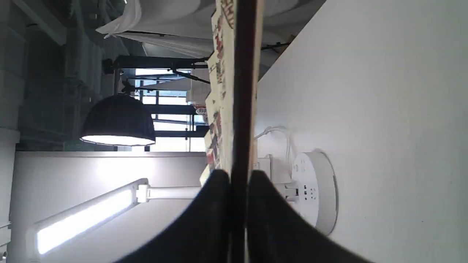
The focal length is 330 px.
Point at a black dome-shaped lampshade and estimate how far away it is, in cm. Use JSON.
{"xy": [117, 125], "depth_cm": 340.5}
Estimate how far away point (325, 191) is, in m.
0.524
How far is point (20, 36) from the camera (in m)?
3.956
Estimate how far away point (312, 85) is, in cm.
65.7
